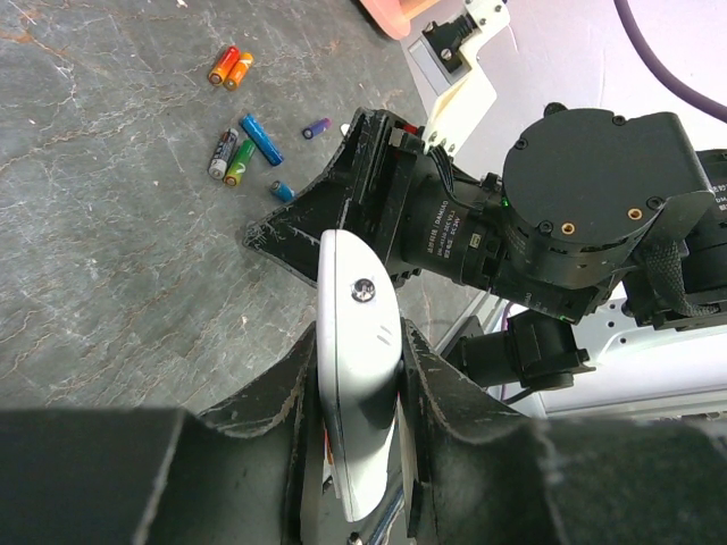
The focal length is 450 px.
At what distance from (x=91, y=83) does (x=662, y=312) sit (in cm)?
31.8

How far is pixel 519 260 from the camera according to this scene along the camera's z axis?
0.193 meters

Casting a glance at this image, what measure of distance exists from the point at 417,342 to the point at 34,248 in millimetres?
177

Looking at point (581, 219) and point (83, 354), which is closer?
point (581, 219)

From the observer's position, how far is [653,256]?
19.4 cm

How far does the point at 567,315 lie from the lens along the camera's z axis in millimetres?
227

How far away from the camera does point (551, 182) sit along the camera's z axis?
0.160 m

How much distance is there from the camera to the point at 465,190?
0.244 m

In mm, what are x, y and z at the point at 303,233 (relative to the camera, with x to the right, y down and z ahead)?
(-40, -24, 269)

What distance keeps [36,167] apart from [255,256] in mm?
134

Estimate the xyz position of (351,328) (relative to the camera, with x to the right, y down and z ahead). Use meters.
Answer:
(-0.004, 0.012, 0.096)

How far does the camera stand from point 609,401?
2.673 ft

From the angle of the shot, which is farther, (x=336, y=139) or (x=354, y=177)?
(x=336, y=139)

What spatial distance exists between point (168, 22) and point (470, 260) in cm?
26.1

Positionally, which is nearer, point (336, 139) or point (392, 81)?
point (336, 139)

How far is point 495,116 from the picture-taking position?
29.18 inches

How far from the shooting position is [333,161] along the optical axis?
0.241 metres
